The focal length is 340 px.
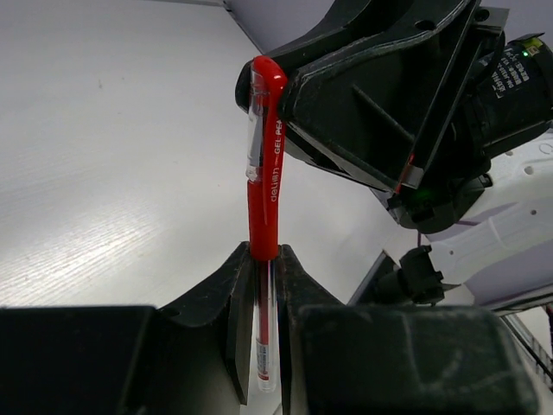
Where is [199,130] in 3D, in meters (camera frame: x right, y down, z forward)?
(-0.135, -0.138, 0.573)

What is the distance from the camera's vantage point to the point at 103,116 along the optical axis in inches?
18.58

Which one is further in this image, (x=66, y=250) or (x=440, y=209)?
(x=66, y=250)

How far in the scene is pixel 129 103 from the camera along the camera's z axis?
1.680ft

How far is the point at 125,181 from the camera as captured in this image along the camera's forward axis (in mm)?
443

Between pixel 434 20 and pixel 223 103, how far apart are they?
56.4 cm

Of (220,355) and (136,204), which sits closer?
(220,355)

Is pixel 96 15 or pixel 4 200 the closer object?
pixel 4 200

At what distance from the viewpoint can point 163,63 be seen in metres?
0.603

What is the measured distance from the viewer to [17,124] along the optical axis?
0.395m

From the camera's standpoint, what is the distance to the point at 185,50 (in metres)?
0.660

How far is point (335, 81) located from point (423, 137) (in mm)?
77

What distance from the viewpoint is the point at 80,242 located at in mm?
374

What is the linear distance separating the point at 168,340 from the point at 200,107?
23.97 inches

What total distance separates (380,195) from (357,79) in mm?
757

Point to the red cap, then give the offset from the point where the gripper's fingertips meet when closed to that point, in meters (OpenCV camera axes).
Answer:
[263, 173], offset (0.001, -0.029, -0.042)

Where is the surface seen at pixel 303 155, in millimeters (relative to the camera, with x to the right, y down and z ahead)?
(11, -25, 147)

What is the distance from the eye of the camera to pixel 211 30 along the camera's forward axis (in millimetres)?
754
